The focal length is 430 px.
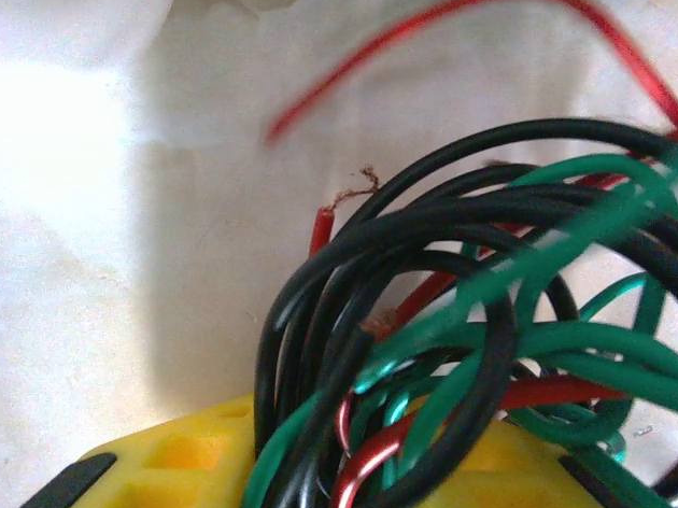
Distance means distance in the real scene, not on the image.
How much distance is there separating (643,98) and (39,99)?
0.151 m

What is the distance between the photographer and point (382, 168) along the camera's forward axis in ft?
0.327

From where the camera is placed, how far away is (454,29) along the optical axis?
0.105 meters

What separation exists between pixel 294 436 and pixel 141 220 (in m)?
0.052

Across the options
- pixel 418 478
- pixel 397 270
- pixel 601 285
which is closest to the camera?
pixel 418 478

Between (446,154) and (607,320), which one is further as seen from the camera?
(607,320)

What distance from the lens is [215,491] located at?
0.181 feet

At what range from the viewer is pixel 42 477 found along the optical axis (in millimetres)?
80

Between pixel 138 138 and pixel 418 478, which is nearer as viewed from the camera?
pixel 418 478

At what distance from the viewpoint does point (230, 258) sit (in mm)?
90

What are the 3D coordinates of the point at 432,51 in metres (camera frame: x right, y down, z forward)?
(0.023, -0.049, 0.103)

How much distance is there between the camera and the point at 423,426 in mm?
65

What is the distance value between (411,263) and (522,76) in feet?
0.229

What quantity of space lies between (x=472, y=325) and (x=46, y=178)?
0.083 meters

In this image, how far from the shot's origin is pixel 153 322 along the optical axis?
86 millimetres

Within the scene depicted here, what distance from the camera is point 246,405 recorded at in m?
0.082

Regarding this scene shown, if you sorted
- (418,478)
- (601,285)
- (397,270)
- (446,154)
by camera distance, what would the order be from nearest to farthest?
(418,478) < (397,270) < (446,154) < (601,285)

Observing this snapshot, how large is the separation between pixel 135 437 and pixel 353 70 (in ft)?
0.284

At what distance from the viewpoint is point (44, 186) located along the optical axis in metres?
0.081

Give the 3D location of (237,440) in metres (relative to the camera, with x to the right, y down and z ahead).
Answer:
(-0.017, 0.030, 0.068)

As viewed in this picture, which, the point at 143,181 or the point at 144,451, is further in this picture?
the point at 143,181

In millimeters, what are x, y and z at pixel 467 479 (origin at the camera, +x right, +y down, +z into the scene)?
(18, 32, 59)
